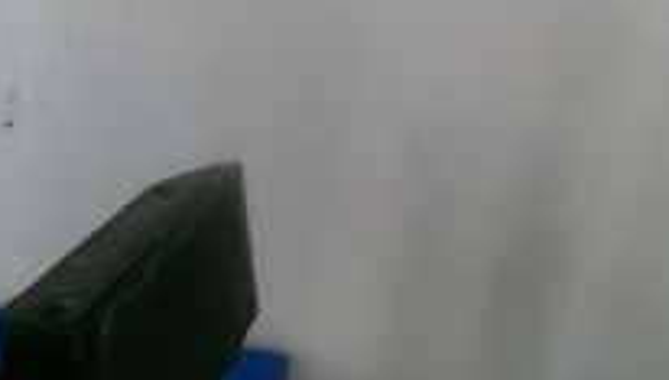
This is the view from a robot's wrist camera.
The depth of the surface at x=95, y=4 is 189 millimeters.
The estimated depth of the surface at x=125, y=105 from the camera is 195 millimeters.
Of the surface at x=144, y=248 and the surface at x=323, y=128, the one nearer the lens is the surface at x=144, y=248.
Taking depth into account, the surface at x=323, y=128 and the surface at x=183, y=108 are 36 millimeters apart.
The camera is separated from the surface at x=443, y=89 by 178 millimeters.
